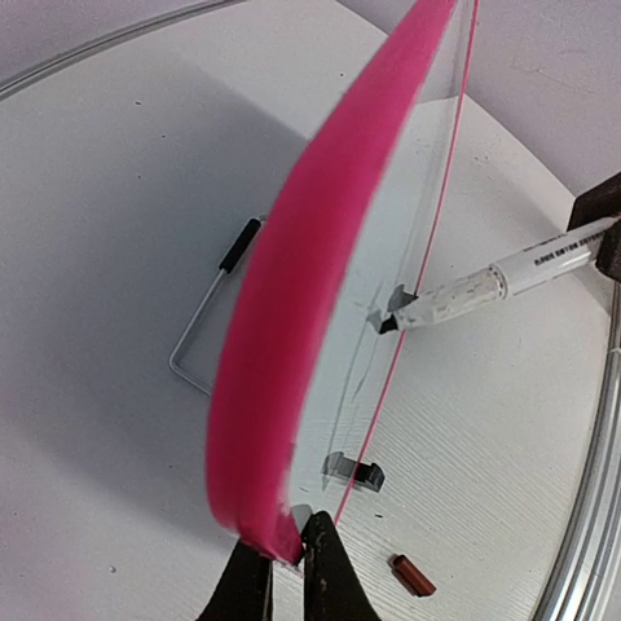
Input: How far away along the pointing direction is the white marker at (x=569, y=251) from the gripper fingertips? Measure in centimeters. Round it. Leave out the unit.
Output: 3
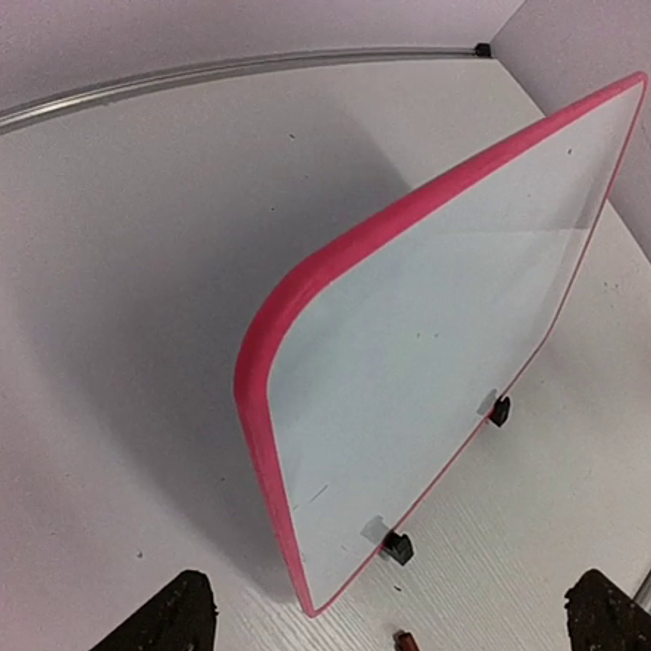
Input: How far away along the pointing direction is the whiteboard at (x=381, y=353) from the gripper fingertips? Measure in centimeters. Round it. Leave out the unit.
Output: 7
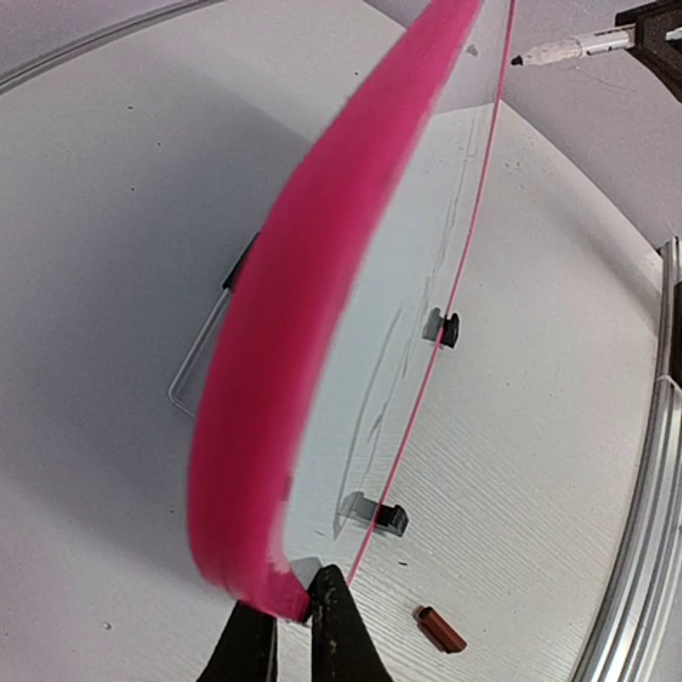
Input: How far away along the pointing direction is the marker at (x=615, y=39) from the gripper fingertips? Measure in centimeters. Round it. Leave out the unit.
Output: 13
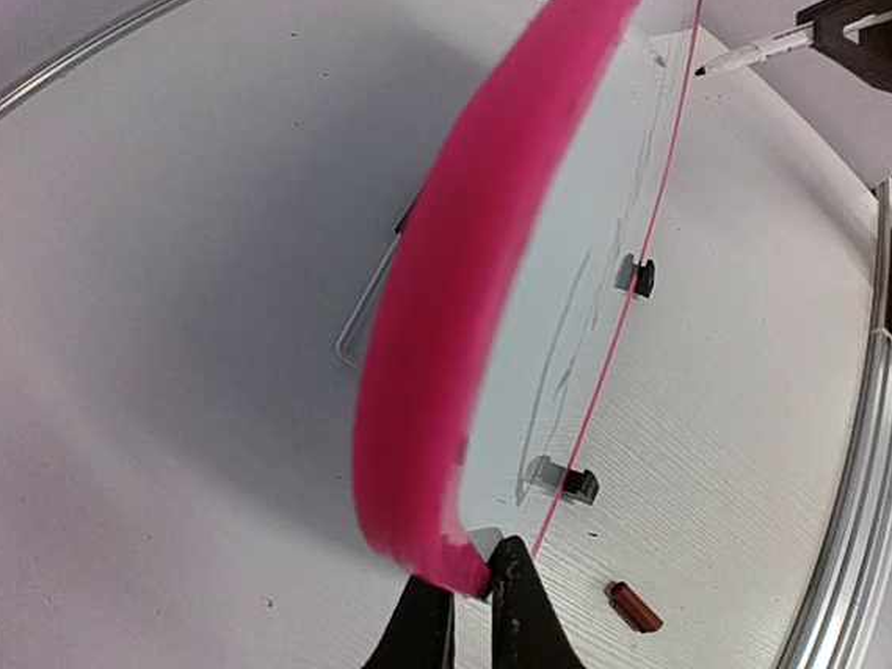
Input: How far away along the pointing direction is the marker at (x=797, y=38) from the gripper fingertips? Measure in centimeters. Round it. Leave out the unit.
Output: 17
